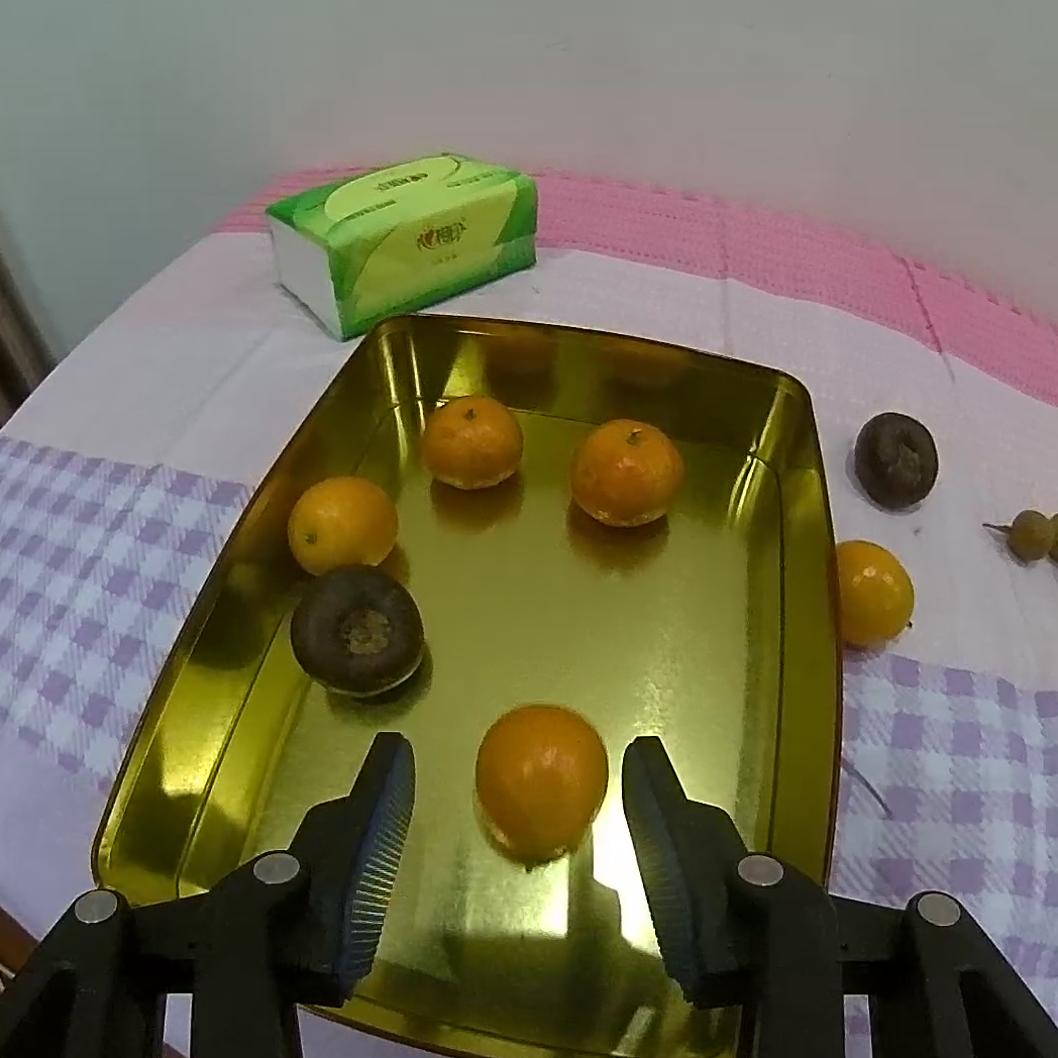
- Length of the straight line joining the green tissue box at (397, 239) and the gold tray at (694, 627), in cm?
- 23.7 centimeters
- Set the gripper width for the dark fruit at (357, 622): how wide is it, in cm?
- 4.0 centimeters
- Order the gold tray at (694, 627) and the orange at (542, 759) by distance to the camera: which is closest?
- the orange
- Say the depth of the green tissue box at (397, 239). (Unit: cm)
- 27.8 centimeters
